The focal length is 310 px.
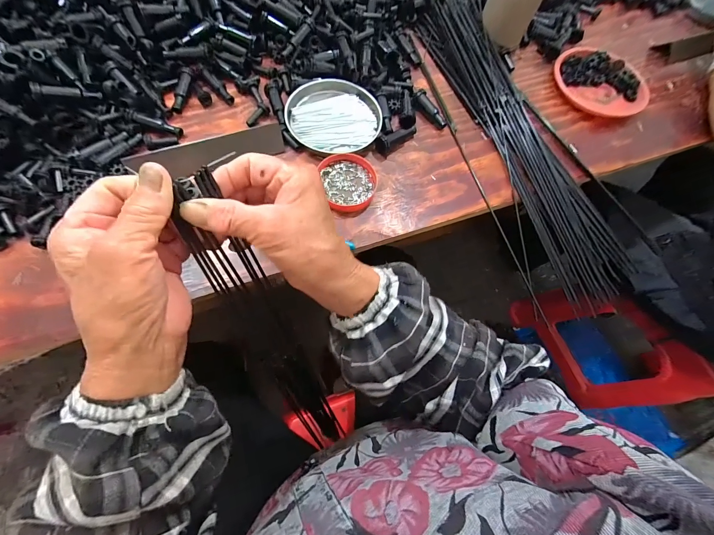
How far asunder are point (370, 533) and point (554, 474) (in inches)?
4.77

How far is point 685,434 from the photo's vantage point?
1.171 meters

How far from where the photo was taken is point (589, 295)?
84.4cm

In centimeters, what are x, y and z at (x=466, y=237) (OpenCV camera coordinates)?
(42.9, -12.0, 119.9)

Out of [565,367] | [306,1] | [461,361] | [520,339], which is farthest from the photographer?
[520,339]

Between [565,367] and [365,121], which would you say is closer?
[365,121]

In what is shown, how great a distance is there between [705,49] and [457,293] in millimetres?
909

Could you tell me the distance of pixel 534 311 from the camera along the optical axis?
104.4 centimetres

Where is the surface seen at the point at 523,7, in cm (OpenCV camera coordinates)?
(27.0, -42.1, 49.5)

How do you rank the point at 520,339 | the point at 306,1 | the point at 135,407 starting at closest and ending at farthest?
1. the point at 135,407
2. the point at 306,1
3. the point at 520,339

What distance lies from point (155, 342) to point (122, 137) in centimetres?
34.6

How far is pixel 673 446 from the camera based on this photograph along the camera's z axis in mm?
1041

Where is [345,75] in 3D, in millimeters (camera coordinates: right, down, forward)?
(-16, -288, 458)

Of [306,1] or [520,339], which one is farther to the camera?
[520,339]

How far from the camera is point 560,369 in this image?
1.007 meters

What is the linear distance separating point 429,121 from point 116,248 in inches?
17.66

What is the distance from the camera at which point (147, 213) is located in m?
0.181

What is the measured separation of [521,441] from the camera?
202mm

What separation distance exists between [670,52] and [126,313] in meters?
0.989

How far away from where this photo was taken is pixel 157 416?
7.68 inches

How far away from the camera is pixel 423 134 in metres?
0.468

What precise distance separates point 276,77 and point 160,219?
1.232ft
